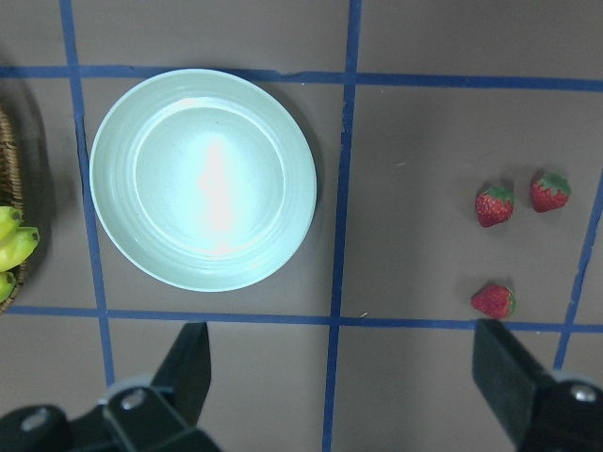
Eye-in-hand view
- The plate located at <203, 174> lands on which side, left or right, if the image is flipped top-to-bottom?
- left
- If you had to point to where the small red strawberry located at <495, 201> is, would you point left or right of centre?
- right
